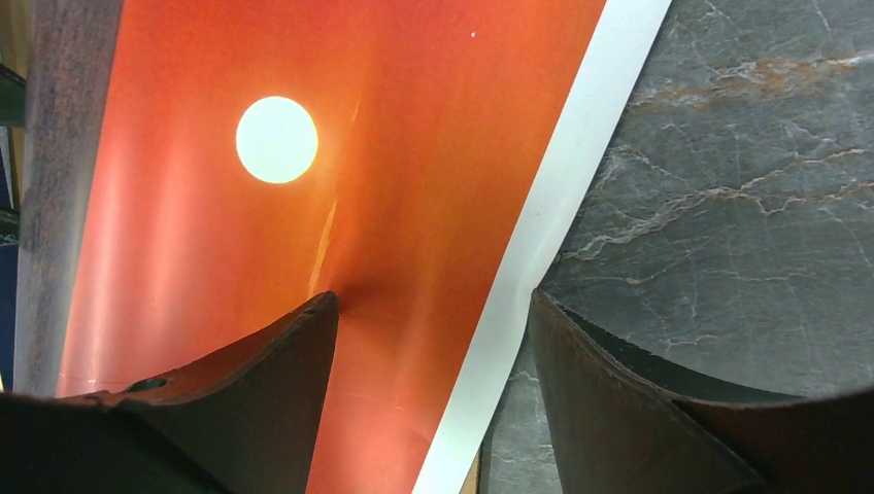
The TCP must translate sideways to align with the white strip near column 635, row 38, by 6 cm to the right.
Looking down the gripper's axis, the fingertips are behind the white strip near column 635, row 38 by 5 cm.
